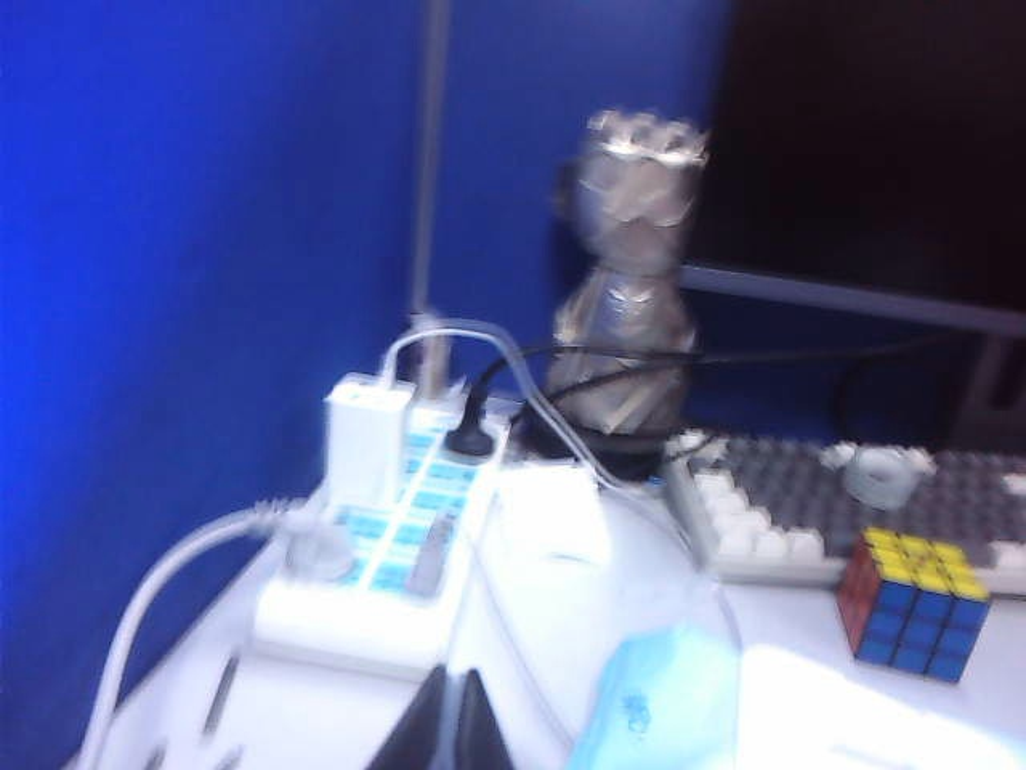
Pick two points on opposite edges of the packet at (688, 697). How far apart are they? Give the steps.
Real span ≈ 6.1 cm
Endpoints: (597, 697), (738, 697)
Apparent span = 738 - 597 = 141 px
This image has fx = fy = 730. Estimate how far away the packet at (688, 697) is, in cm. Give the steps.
Distance from the camera = focal length * real span / apparent span = 730 * 6.1 / 141 = 31.6 cm
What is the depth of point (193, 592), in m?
0.371
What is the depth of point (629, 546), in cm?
50.4
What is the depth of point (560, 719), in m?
0.352
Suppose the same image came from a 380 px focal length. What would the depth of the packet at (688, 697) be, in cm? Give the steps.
Distance from the camera = focal length * real span / apparent span = 380 * 6.1 / 141 = 16.4 cm
